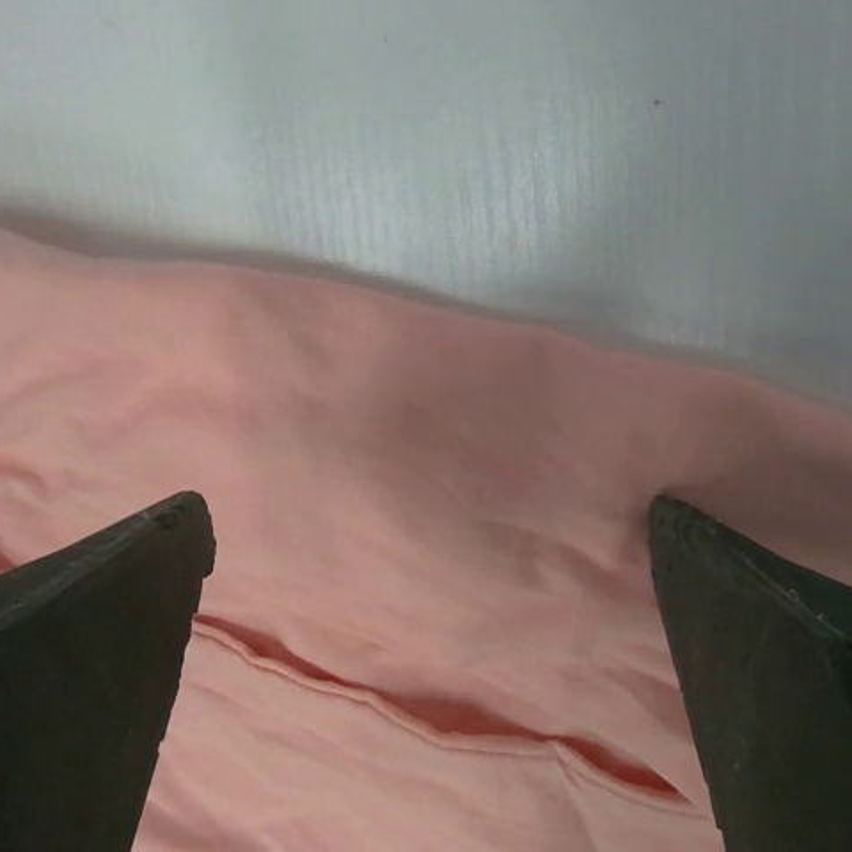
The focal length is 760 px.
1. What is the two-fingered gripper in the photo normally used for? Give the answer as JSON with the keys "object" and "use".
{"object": "two-fingered gripper", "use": "grasping and holding objects"}
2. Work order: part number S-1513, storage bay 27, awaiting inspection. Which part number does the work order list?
The work order lists part number S-1513.
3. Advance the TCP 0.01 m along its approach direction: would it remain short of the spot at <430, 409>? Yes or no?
yes
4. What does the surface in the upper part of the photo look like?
It is a smooth, pale grey surface with a slight shine.
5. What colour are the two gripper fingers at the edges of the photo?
The gripper fingers are a very dark grey, close to black.
